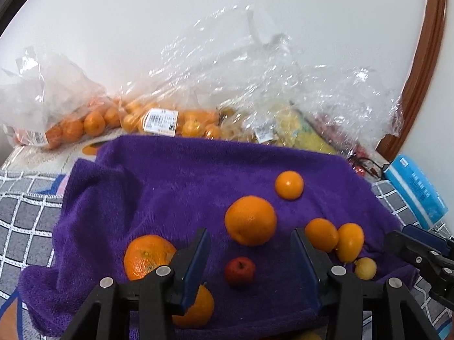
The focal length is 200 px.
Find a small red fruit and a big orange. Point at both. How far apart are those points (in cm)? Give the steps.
Small red fruit: pixel (239, 271), depth ≈ 13.6 cm
Big orange: pixel (251, 220), depth ≈ 15.5 cm
Offset in the image plane ≈ 3.6 cm
Depth offset = 15.5 - 13.6 = 1.9 cm
Distance = sqrt(offset in the image plane^2 + depth offset^2) = sqrt(3.6^2 + 1.9^2) = 4.1 cm
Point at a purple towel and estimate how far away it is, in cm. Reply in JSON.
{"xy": [176, 190], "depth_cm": 20.3}
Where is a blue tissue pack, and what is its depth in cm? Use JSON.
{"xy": [417, 190], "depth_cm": 27.7}
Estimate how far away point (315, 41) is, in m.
0.324
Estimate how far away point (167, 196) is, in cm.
19.2
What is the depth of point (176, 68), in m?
0.255
